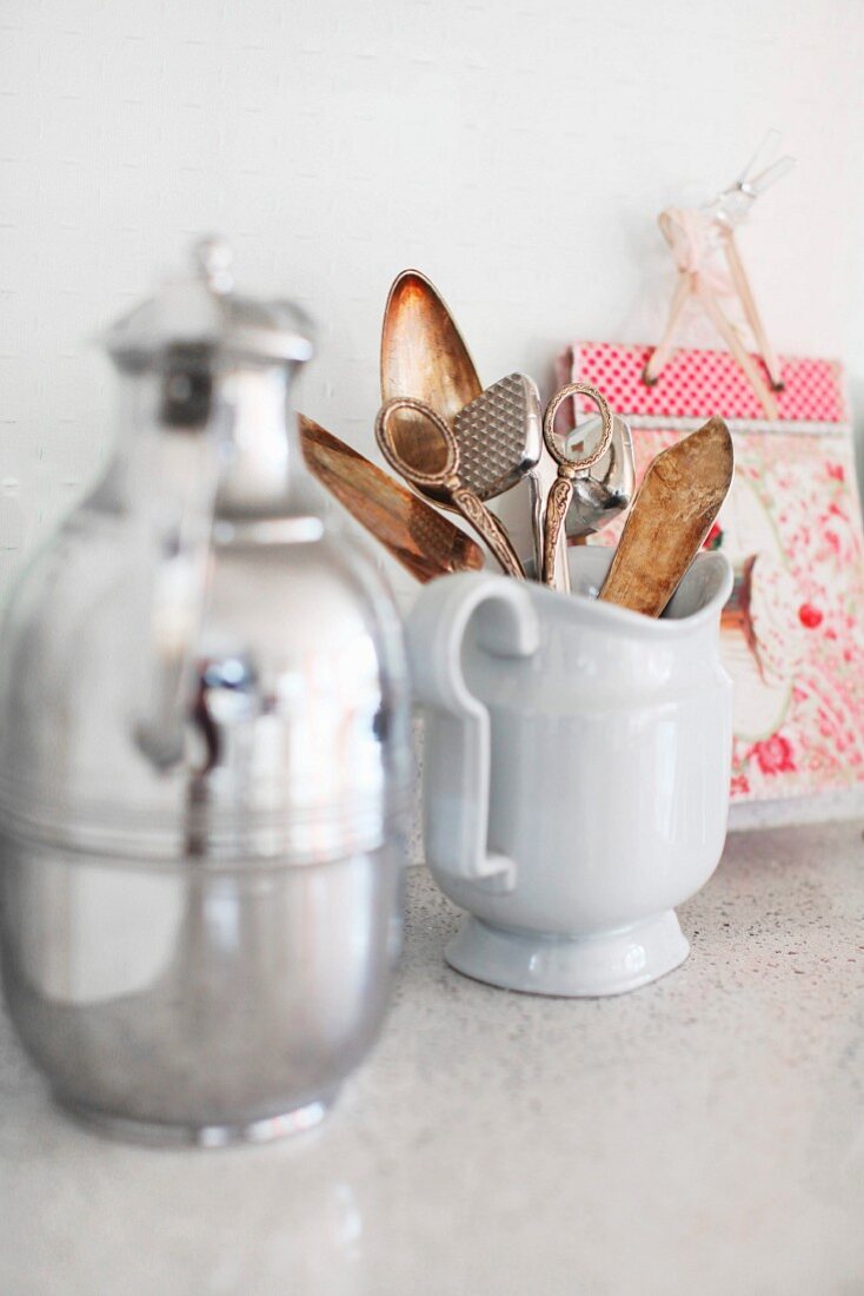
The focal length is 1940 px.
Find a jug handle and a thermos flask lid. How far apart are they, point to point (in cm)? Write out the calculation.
Jug handle: at (464, 714), depth: about 53.7 cm
Thermos flask lid: at (210, 321), depth: about 47.5 cm
Difference across the image: about 11.7 cm
Depth difference = 53.7 - 47.5 = 6.2 cm
Distance = sqrt(difference across the image^2 + depth difference^2) = sqrt(11.7^2 + 6.2^2) = 13.2 cm
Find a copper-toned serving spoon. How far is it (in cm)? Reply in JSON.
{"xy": [423, 371], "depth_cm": 64.7}
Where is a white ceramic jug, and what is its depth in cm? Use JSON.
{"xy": [571, 773], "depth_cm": 56.4}
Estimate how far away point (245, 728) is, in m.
0.462
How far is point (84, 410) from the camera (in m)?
0.635
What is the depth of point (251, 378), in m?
0.483
